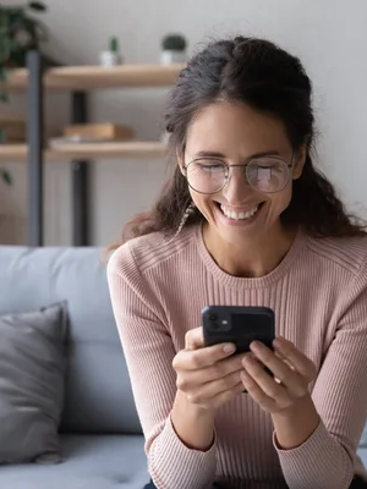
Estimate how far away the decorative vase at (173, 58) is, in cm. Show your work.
Edges: (160, 57), (186, 57)
Physical size ~ 8.2 cm
Apparent size = 186 - 160 = 26 px
Focal length ~ 860 px
Distance from the camera = focal length * physical size / apparent size = 860 * 8.2 / 26 = 271.2 cm
